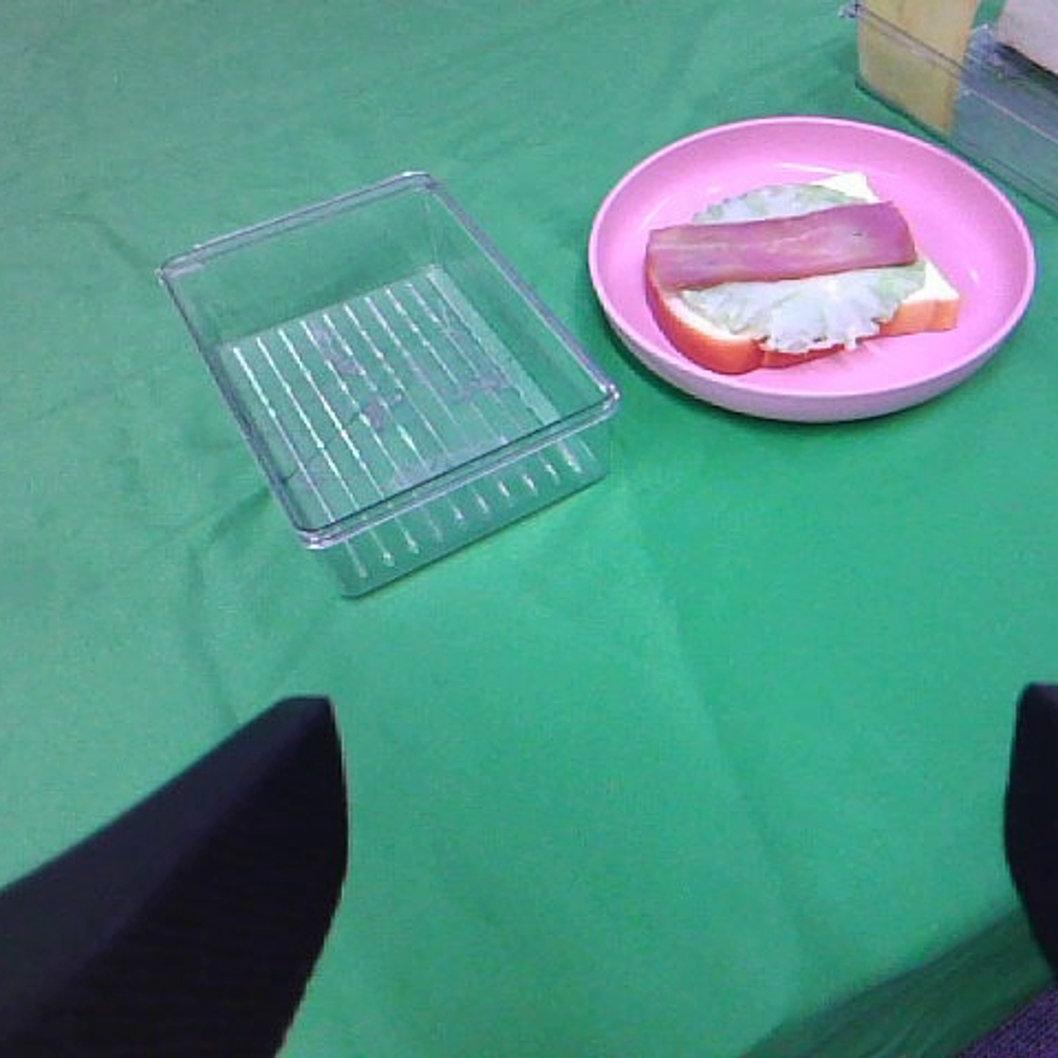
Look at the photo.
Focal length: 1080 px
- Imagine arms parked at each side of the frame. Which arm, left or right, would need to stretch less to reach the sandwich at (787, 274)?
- right
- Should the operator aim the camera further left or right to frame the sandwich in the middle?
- right
